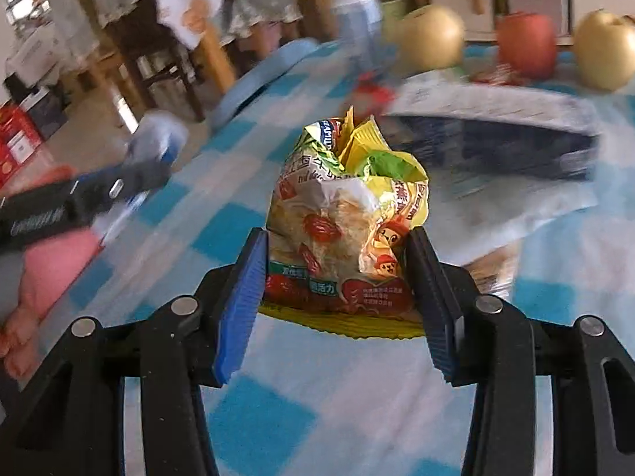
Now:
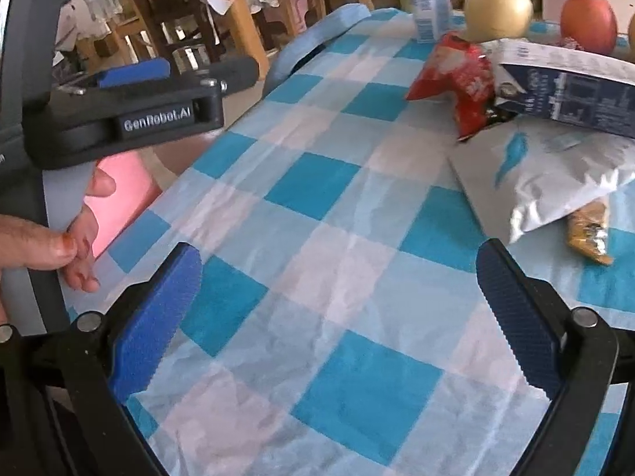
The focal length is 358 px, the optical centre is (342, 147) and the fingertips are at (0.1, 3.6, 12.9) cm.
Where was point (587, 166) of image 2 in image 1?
[488, 214]
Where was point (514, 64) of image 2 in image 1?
[399, 114]
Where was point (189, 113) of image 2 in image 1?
[62, 214]
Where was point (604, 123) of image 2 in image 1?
[509, 165]
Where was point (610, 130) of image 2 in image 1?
[518, 172]
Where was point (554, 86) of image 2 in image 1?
[444, 133]
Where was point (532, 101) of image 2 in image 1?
[429, 147]
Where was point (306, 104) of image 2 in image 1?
[236, 151]
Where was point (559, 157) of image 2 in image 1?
[457, 206]
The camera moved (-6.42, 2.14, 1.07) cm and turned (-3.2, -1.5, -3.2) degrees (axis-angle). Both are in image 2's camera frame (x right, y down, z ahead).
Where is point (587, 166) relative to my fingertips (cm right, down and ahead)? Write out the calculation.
Same point in image 1: (488, 214)
Lens distortion: too large to triangulate
Estimated depth ≈ 17.9 cm
Right of the camera ≈ 14.9 cm
Down from the camera ≈ 1.2 cm
Offset = (right, down, depth) - fingertips = (14.9, 1.2, 17.9) - (0.1, 3.6, 12.9) = (14.8, -2.4, 5.0) cm
Would closing now pinch that exact spot? no
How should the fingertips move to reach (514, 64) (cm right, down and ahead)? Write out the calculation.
Same point in image 1: (399, 114)
Lens distortion: too large to triangulate
Estimated depth ≈ 19.9 cm
Right of the camera ≈ 10.6 cm
Down from the camera ≈ -5.1 cm
Offset = (right, down, depth) - fingertips = (10.6, -5.1, 19.9) - (0.1, 3.6, 12.9) = (10.5, -8.7, 7.0) cm
Would closing now pinch that exact spot? no
